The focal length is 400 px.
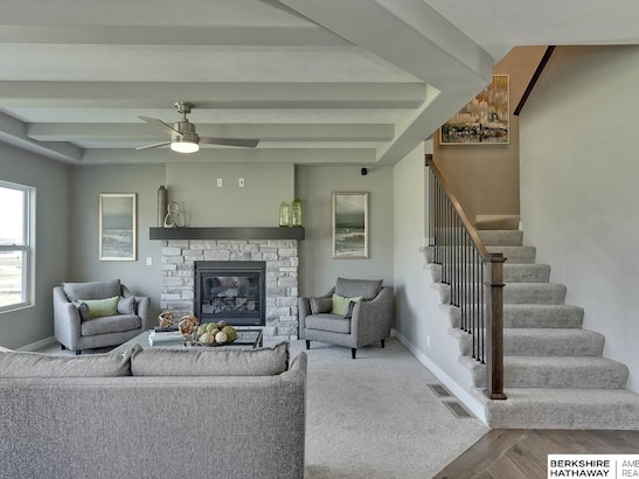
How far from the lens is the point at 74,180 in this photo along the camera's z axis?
230 inches

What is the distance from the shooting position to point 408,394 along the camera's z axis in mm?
3635

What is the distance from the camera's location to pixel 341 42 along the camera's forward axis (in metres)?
2.38

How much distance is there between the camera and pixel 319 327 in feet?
16.4

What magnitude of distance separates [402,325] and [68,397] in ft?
14.7

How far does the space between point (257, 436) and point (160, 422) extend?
0.44 meters

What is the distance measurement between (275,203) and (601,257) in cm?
389

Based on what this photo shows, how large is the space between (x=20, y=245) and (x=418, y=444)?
203 inches

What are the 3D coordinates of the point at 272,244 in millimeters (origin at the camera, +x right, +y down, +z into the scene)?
(-678, 77, 5733)

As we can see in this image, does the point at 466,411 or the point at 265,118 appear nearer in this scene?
the point at 466,411

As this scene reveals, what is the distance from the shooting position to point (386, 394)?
3.63m

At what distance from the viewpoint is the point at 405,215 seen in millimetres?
5383

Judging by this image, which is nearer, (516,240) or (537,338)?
(537,338)

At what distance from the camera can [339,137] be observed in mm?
4616

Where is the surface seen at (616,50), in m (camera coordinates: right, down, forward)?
(2.42, -1.54, 3.32)

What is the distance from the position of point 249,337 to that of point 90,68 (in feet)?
8.60

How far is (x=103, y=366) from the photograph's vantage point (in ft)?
6.14

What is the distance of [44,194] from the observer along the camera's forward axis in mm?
5315

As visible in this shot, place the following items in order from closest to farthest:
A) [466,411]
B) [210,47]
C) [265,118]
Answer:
1. [210,47]
2. [466,411]
3. [265,118]

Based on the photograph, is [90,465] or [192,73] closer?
[90,465]

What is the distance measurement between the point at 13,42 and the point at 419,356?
15.1 ft

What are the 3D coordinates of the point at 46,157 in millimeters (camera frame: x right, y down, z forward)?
(-3698, -1112, 5285)

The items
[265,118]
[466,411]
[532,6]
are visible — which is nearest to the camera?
[532,6]
